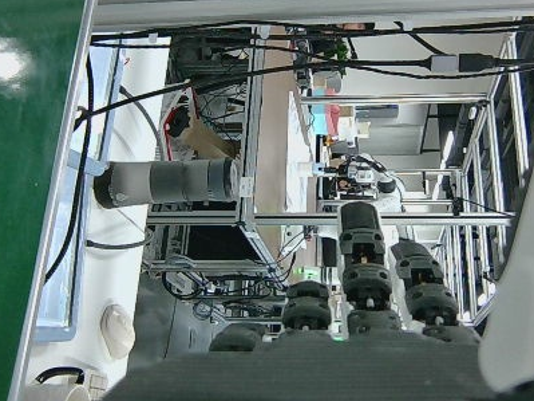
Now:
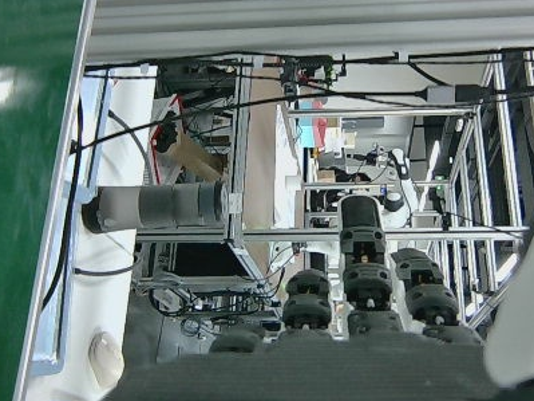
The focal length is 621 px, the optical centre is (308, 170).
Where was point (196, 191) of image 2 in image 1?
[205, 167]
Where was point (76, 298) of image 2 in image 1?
[88, 269]
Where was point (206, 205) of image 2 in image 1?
[216, 181]
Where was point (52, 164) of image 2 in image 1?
[63, 116]
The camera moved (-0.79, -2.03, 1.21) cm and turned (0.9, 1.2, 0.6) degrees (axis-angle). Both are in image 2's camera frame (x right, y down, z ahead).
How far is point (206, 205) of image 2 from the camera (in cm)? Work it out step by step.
Same point in image 1: (216, 181)
Lens distortion: small
Corrected for the turn = (216, 181) rotated by (-0.9, -1.2, -0.6) degrees = (203, 192)
Parallax in y = 192 - 205 = -13 px
Pixels from centre = 192 - 170 = 22 px
Depth = (focal length * move down - pixels from centre * move ahead) / parallax = (621 * (-2.03) - 22 * 1.21) / (-13) = (-1260.63 - 26.62) / (-13) = -1287.25 / (-13) = 99.0 cm
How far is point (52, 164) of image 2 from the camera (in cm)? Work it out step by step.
Same point in image 1: (63, 116)
Lens distortion: small
Corrected for the turn = (63, 116) rotated by (-0.9, -1.2, -0.6) degrees = (48, 128)
Parallax in y = 128 - 164 = -36 px
Pixels from centre = 128 - 170 = -42 px
Depth = (focal length * move down - pixels from centre * move ahead) / parallax = (621 * (-2.03) - (-42) * 1.21) / (-36) = (-1260.63 - (-50.82)) / (-36) = -1209.81 / (-36) = 33.6 cm
